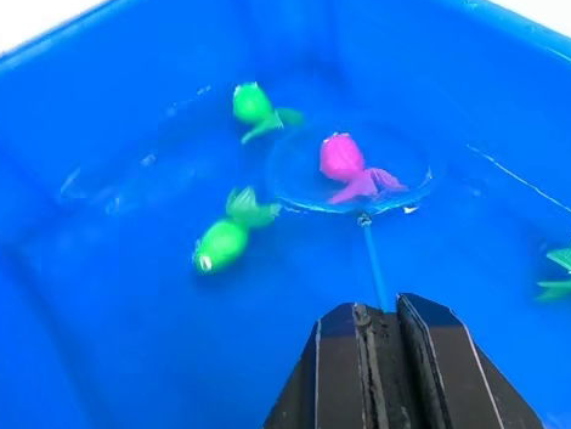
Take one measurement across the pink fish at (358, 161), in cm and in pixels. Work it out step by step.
Physical span ≈ 2.3 cm
Edge pixels: (353, 140), (367, 196)
Span in pixels = sqrt((367 - 353)^2 + (196 - 140)^2) = 58 px
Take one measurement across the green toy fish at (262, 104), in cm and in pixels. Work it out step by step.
Physical span ≈ 2.2 cm
Edge pixels: (255, 83), (272, 129)
Span in pixels = sqrt((272 - 255)^2 + (129 - 83)^2) = 49 px
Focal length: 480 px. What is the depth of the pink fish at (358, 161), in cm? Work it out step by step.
Depth = focal length * physical span / span in pixels = 480 * 2.3 / 58 = 19.0 cm
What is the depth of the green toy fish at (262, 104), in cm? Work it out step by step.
Depth = focal length * physical span / span in pixels = 480 * 2.2 / 49 = 21.6 cm
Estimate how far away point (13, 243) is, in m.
0.190
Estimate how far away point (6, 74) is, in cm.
16.6
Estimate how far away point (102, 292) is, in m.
0.178
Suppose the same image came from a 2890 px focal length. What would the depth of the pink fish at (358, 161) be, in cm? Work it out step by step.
Depth = focal length * physical span / span in pixels = 2890 * 2.3 / 58 = 114.6 cm
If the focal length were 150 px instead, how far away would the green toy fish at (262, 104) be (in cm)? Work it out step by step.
Depth = focal length * physical span / span in pixels = 150 * 2.2 / 49 = 6.7 cm
